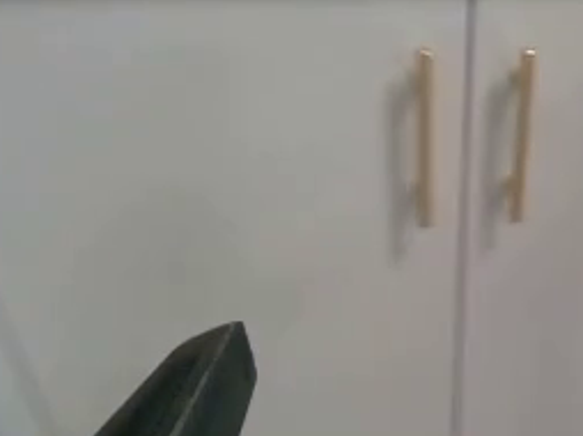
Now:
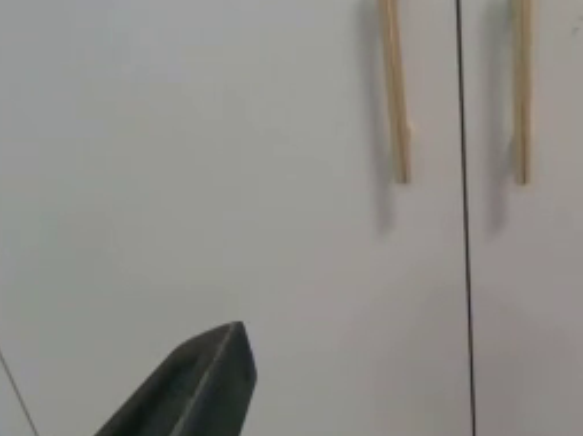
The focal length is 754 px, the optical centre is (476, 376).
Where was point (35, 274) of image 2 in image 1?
[79, 322]
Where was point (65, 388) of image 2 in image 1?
[99, 417]
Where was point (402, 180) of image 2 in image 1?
[423, 224]
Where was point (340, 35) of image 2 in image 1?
[376, 116]
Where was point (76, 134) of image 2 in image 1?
[134, 202]
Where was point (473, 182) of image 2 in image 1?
[471, 218]
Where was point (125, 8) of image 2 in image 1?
[191, 99]
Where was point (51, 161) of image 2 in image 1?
[106, 226]
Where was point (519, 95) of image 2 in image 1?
[520, 159]
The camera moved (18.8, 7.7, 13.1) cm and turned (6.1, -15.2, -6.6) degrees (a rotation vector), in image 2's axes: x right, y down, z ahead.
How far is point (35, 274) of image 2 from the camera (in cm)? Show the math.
Same point in image 1: (79, 322)
Lens distortion: small
Without the rotation = (79, 322) rotated by (-6.1, 15.2, 6.6) degrees = (312, 374)
Shift in x = 312 - 35 = 277 px
Pixels from centre = 312 - 476 = -164 px
Depth = (focal length * move right - pixels from centre * move ahead) / shift = (754 * 18.8 - (-164) * 13.1) / 277 = (14175.2 - (-2148.4)) / 277 = 16323.6 / 277 = 58.9 cm
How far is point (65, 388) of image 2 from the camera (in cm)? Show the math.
Same point in image 1: (99, 417)
Lens distortion: small
Without the rotation = (99, 417) rotated by (-6.1, 15.2, 6.6) degrees = (316, 462)
Shift in x = 316 - 65 = 251 px
Pixels from centre = 316 - 476 = -160 px
Depth = (focal length * move right - pixels from centre * move ahead) / shift = (754 * 18.8 - (-160) * 13.1) / 251 = (14175.2 - (-2096)) / 251 = 16271.2 / 251 = 64.8 cm
